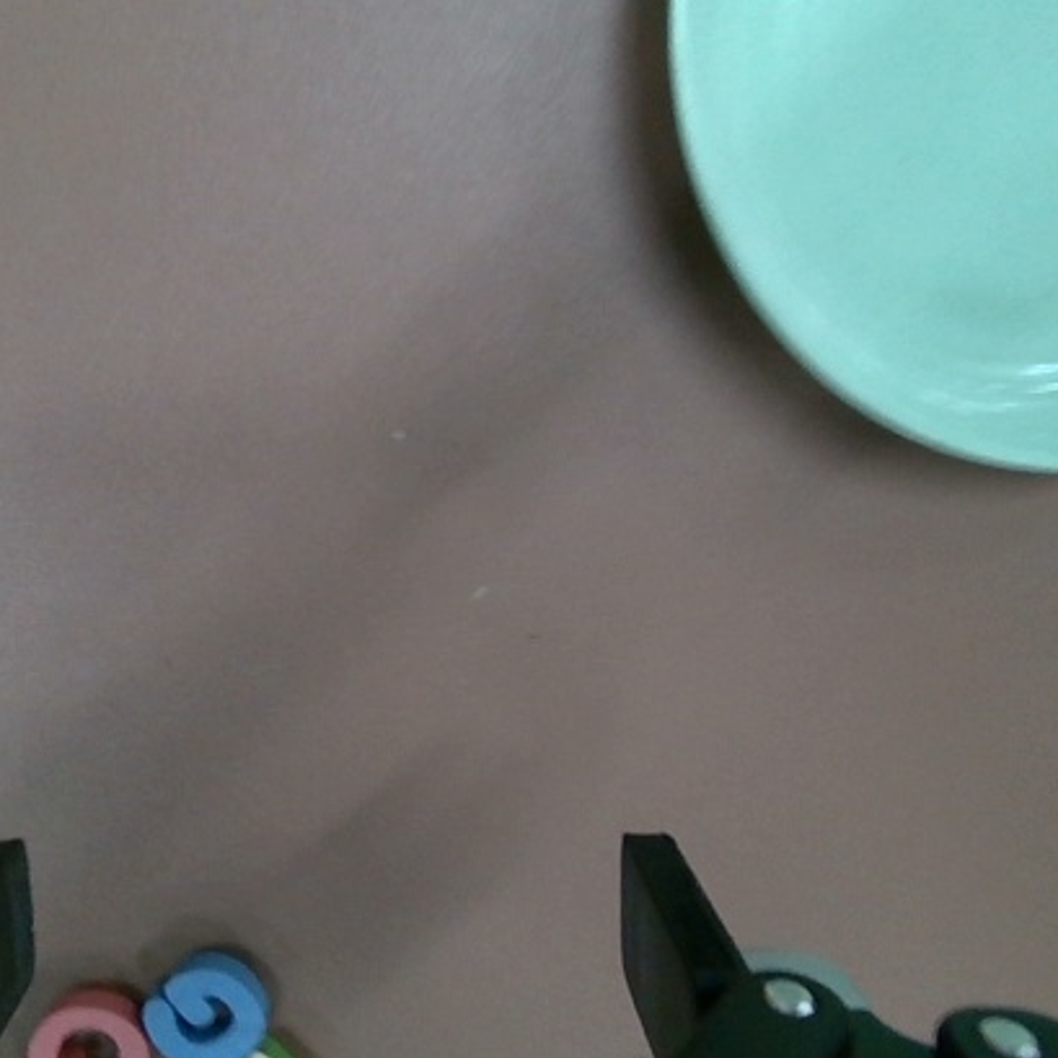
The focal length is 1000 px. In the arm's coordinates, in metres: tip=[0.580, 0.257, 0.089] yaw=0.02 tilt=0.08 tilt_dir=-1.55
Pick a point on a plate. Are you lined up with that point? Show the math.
Plate: at (955, 153)
Spot straight below the gripper: (344, 652)
Offset right in the image: about 0.145 m
Offset up in the image: about 0.120 m
Image right, in the arm's axes = (cos(yaw), sin(yaw)) = (cos(0.02), sin(0.02)) = (1.000, 0.020)
Image up, in the arm's axes = (-sin(yaw), cos(yaw)) = (-0.020, 1.000)
Move = offset right * image right + offset up * image up = 0.145 * (1.000, 0.020) + 0.120 * (-0.020, 1.000) = (0.143, 0.123) m
New position = tip + move = (0.580, 0.257) + (0.143, 0.123) = (0.723, 0.380) m
Length of the move = sqrt(0.143^2 + 0.123^2) = 0.189 m
Lined up (within 0.02 m)? 0.189 >= 0.02, so no
